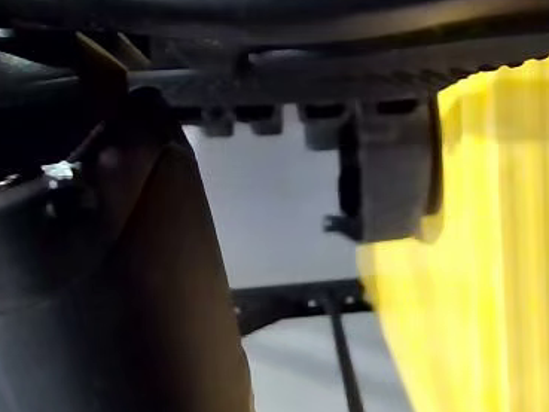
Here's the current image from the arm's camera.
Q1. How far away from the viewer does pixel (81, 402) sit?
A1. 5.6 cm

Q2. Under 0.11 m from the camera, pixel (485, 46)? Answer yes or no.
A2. Yes

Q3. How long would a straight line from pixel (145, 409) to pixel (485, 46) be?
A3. 7.1 cm

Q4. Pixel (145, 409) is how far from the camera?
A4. 6.2 cm

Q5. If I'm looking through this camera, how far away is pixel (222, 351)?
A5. 8.4 cm

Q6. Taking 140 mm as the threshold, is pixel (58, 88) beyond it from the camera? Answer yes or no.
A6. No

